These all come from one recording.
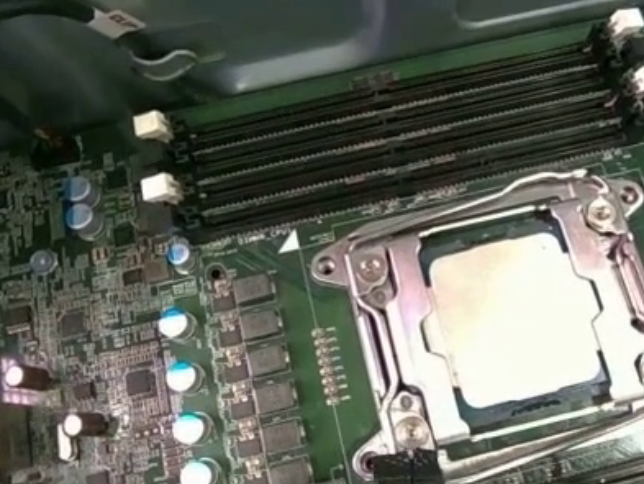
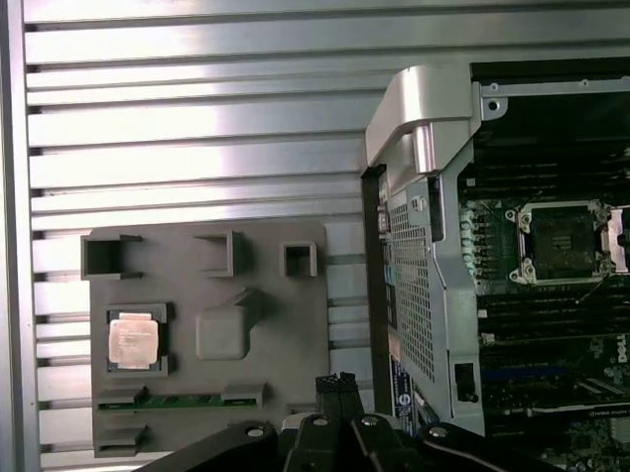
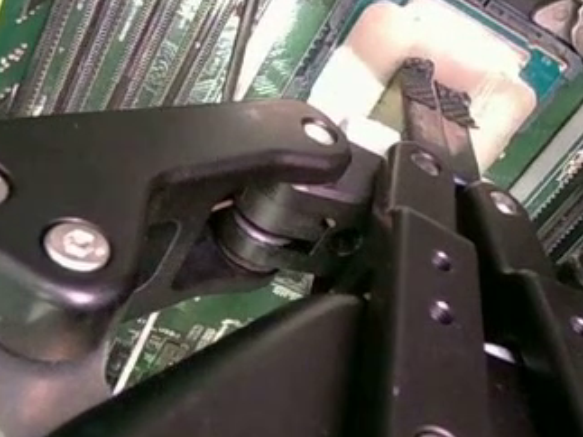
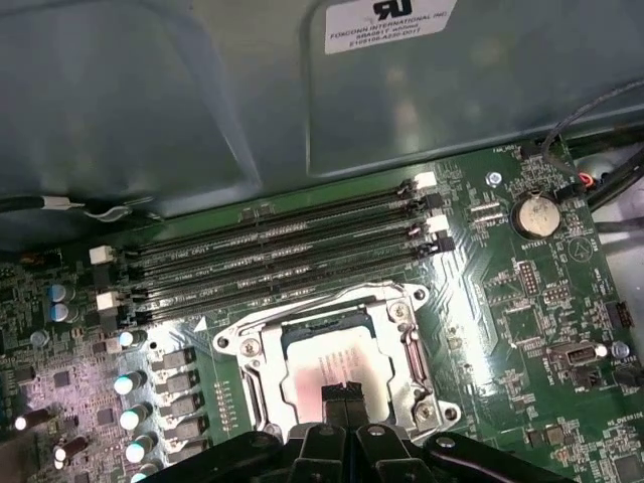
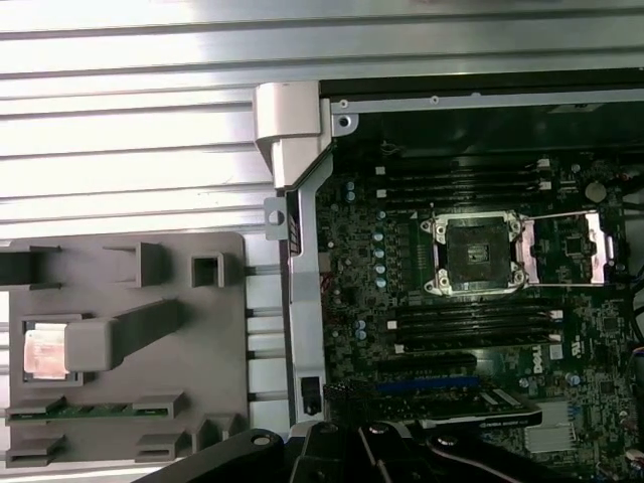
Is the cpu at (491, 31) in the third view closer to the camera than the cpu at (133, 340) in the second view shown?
yep
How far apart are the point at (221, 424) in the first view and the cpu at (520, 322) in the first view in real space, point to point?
approximately 9 centimeters
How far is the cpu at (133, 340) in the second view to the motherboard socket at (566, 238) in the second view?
approximately 40 centimeters
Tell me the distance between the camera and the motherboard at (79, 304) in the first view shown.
approximately 20 centimeters
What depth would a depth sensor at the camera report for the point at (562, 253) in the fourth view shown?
approximately 20 centimeters
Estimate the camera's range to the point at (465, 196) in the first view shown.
approximately 19 centimeters
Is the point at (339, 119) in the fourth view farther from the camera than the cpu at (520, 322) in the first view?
nope
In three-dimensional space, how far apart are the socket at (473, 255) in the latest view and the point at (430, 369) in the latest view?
approximately 11 centimeters
